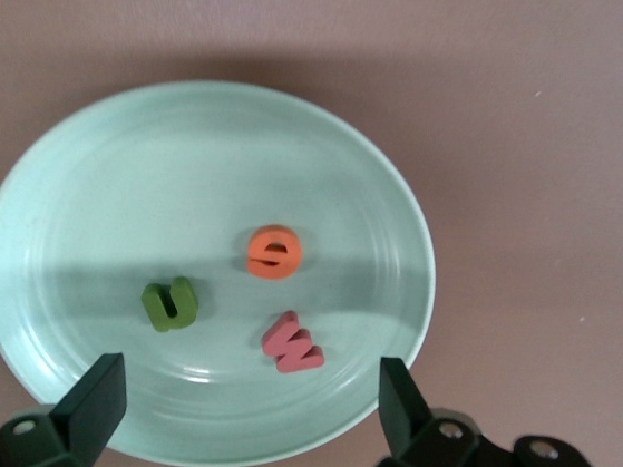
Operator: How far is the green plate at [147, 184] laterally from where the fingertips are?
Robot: My estimate is 50 millimeters to the left.
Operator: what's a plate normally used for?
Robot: holding or serving food
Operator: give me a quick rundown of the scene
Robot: A pale green plate sits on a plain brownish surface with three small letter-shaped pieces on it: one orange, one green and one pinkish red. The black gripper fingers show at the bottom edge of the view, and they aren't holding anything.
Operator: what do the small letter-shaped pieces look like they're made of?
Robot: foam, or something similar
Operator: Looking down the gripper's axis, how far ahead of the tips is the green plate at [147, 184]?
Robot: 36 millimeters forward.
